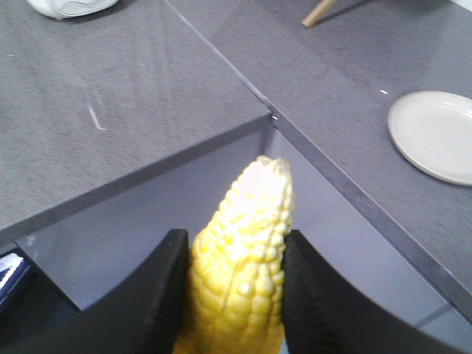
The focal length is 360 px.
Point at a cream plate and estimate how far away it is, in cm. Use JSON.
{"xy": [430, 122], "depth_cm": 67.5}
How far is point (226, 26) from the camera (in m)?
0.827
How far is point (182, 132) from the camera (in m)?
0.640
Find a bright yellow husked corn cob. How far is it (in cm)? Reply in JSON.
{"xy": [233, 302], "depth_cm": 10.0}
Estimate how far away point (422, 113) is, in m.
0.684
